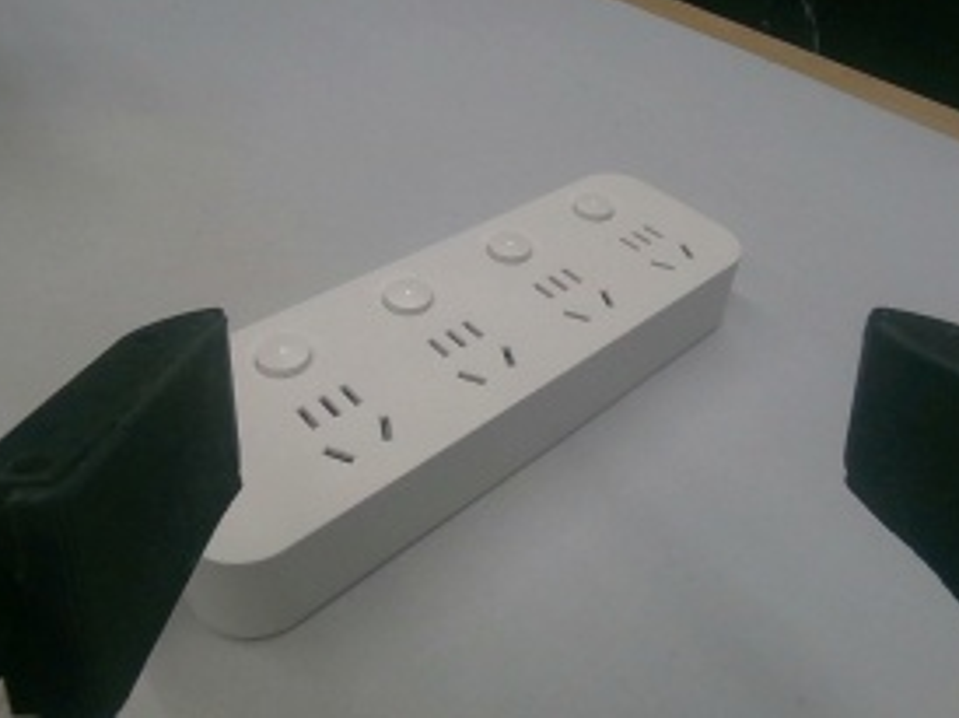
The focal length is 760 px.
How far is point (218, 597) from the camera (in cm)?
16.4
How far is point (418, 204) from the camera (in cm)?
32.1
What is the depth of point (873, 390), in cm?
9.0
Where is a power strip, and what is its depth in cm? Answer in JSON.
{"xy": [418, 376], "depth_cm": 20.0}
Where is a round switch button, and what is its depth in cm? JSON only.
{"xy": [285, 355], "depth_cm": 20.0}
